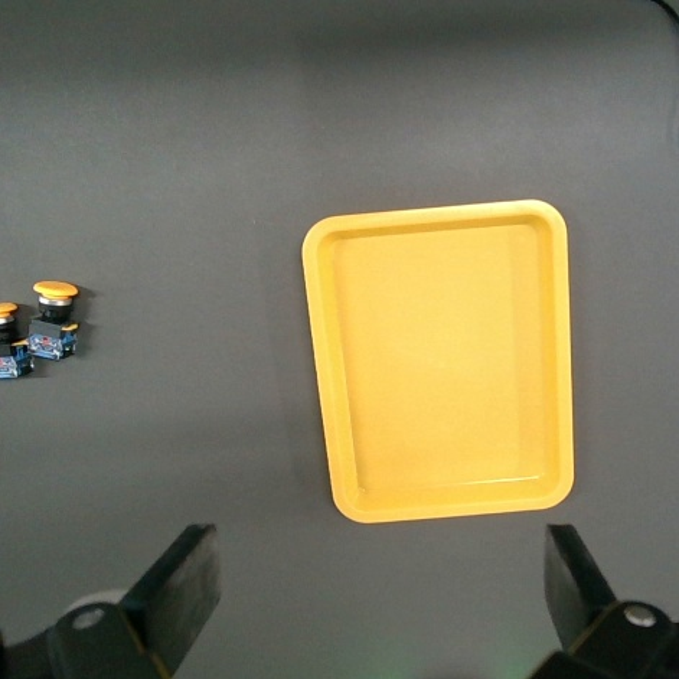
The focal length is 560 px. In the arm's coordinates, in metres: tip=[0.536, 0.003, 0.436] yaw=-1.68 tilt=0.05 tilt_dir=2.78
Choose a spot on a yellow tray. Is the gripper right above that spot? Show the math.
Yellow tray: at (440, 306)
Where the gripper would land: (399, 334)
Gap right in the image ≈ 0.045 m
Gap up in the image ≈ 0.030 m
Image right, in the arm's axes = (cos(yaw), sin(yaw)) = (cos(-1.68), sin(-1.68)) = (-0.109, -0.994)
Image up, in the arm's axes = (-sin(yaw), cos(yaw)) = (0.994, -0.109)
Move = gap right × image right + gap up × image up = 0.045 × (-0.109, -0.994) + 0.030 × (0.994, -0.109) = (0.025, -0.048) m
Target = tip + move = (0.536, 0.003) + (0.025, -0.048) = (0.561, -0.045) m
Length of the move = √(0.025² + (-0.048)²) = 0.054 m
Lined up (within 0.02 m)? 0.054 ≥ 0.02, so no
